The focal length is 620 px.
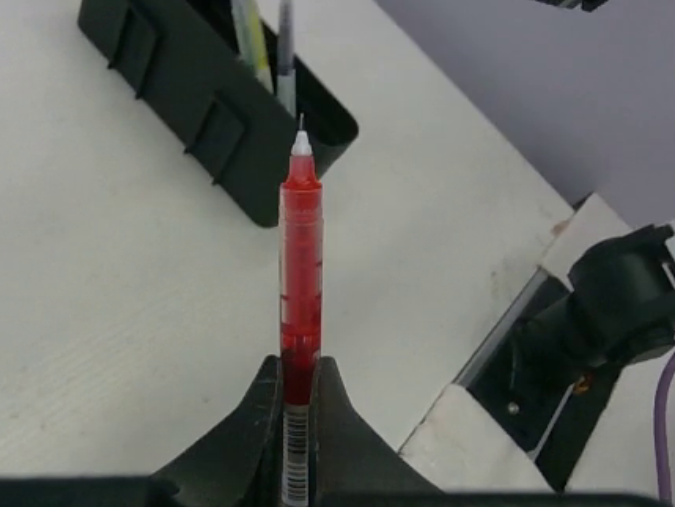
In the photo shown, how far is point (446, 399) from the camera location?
46.4 cm

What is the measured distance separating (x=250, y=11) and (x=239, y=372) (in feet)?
0.75

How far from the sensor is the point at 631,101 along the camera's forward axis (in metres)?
0.69

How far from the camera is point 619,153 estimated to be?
71.9 centimetres

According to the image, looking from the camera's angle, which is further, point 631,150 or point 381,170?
point 631,150

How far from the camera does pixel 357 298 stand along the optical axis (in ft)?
1.58

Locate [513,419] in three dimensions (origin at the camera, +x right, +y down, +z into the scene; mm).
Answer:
(141, 133, 484)

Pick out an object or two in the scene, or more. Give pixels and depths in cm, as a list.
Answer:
- grey pen [285,41]: 42.7 cm
- black organiser tray [192,115]: 46.0 cm
- red pen [301,257]: 13.3 cm
- yellow-green pen [254,25]: 40.1 cm

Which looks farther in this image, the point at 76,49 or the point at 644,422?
the point at 644,422

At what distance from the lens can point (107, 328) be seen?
369mm

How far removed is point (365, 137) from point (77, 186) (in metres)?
0.28

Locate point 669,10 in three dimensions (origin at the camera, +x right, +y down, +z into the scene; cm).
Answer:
(33.5, -24.5, 63.8)

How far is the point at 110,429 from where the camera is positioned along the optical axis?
337 millimetres

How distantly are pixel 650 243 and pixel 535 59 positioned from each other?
14.35 inches

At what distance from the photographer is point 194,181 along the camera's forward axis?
46.7 centimetres

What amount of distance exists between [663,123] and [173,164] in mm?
530

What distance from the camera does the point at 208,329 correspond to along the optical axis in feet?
1.32

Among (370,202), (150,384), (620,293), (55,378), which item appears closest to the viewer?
(55,378)
